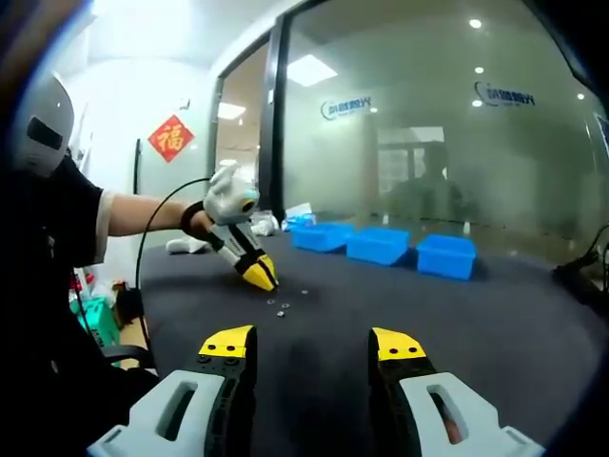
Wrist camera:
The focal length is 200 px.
The point at (x=279, y=218) and the point at (x=241, y=77): which is further from the camera? The point at (x=241, y=77).
I'd like the distance from the camera to the point at (x=233, y=143). 1.396 m.
Estimate the distance that separates the point at (x=241, y=77) and the point at (x=462, y=285). 1.943 m.
